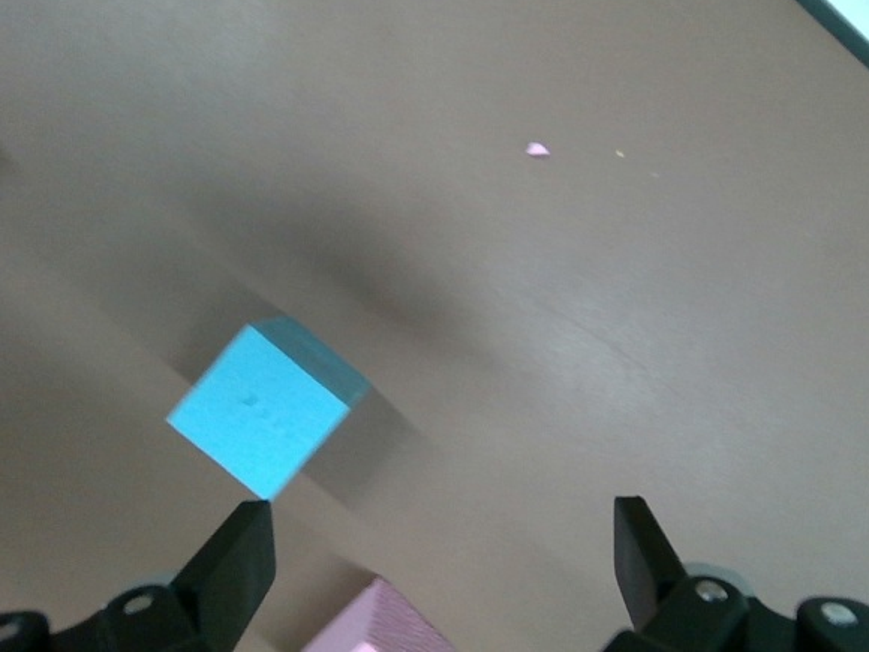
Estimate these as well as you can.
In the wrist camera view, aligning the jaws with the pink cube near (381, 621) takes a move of 40 mm left and 122 mm down.
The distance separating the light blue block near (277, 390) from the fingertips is 130 mm.
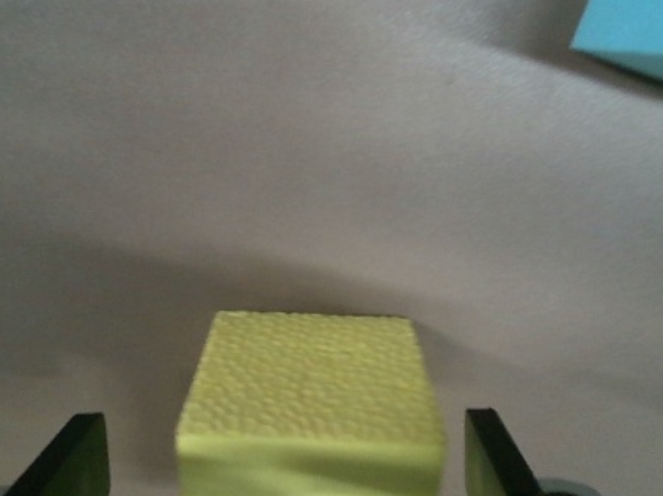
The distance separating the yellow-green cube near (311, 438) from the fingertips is 33 mm.
